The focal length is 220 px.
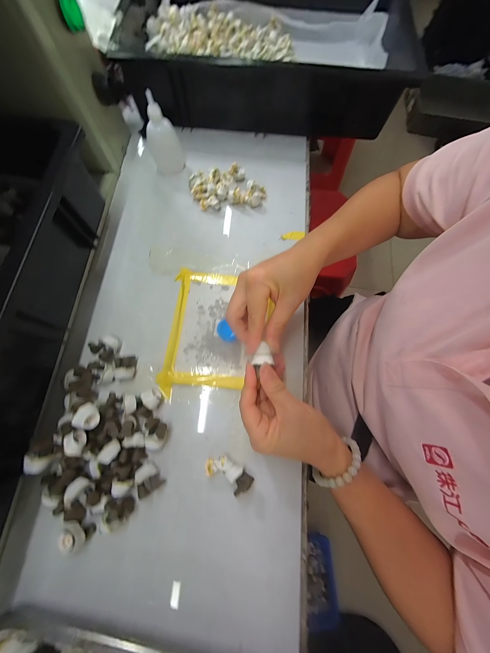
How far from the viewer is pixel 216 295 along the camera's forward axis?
29.9cm

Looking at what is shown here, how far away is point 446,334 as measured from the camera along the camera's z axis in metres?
0.19

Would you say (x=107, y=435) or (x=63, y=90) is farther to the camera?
(x=63, y=90)

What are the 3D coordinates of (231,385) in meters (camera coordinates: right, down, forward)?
(-0.016, 0.071, 0.265)

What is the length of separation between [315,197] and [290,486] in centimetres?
76.5

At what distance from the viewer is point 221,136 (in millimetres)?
395

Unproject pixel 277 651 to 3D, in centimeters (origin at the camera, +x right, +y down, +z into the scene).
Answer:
(2.9, 29.1, 20.1)

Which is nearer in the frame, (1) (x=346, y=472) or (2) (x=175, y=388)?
(1) (x=346, y=472)

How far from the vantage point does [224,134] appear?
1.298 ft

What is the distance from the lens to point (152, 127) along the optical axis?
30.7 cm

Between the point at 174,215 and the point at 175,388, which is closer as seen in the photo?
the point at 175,388

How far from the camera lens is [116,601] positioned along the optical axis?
0.21 metres

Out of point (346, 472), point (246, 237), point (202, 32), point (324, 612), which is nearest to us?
point (346, 472)

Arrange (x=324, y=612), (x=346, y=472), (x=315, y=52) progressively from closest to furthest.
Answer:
(x=346, y=472) → (x=315, y=52) → (x=324, y=612)

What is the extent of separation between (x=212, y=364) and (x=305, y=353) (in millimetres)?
120

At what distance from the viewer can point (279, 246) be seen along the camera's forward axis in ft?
1.08

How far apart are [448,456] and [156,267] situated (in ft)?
1.20

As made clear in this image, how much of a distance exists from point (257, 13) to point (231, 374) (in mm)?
685

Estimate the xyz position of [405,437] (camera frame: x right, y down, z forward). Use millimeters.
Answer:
(153, 107, 214)

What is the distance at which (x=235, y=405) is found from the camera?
0.27 meters

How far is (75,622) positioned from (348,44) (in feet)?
3.17

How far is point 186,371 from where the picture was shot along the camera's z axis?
0.27 m

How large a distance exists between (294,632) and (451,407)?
257mm
